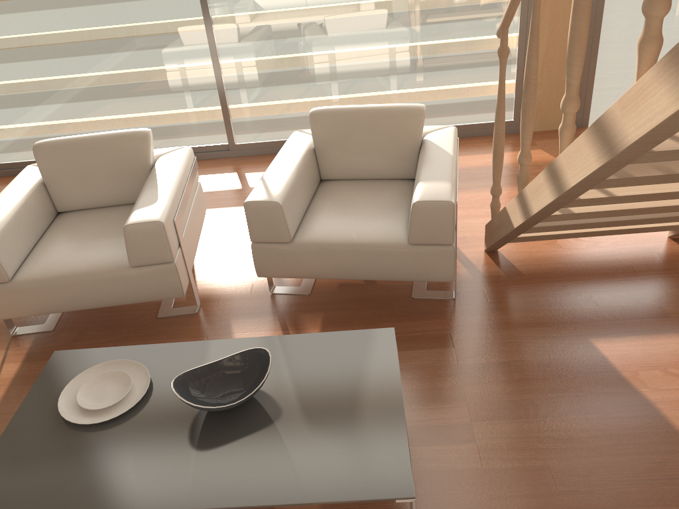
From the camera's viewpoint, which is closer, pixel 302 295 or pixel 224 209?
pixel 302 295

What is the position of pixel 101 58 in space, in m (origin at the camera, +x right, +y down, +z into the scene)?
(-1.69, -1.39, 4.17)

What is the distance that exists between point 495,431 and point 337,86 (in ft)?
9.55

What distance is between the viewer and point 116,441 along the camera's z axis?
1771 millimetres

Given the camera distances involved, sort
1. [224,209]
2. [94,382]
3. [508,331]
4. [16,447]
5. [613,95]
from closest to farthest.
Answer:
[16,447] → [94,382] → [508,331] → [224,209] → [613,95]

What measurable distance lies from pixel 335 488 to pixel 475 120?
11.2ft

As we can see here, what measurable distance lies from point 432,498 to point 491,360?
69 centimetres

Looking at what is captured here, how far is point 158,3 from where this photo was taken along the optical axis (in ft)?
13.1

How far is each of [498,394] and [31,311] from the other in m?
1.99

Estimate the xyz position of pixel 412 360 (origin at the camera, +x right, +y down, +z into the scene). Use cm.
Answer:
(30, 43, 239)

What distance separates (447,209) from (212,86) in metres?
2.59

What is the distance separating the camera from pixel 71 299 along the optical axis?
2.55 meters

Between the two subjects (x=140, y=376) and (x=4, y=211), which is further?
(x=4, y=211)

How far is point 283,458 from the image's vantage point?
166 centimetres

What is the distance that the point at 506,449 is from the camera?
6.50ft

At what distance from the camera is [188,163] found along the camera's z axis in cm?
301

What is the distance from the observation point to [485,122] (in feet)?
14.4

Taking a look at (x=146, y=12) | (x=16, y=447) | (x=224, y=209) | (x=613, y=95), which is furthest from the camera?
(x=613, y=95)

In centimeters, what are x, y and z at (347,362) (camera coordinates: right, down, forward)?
(3, 36, 198)

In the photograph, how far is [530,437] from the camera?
201 cm

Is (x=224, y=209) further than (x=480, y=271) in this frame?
Yes

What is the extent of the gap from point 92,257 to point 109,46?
2217 mm

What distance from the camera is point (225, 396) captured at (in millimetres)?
1877
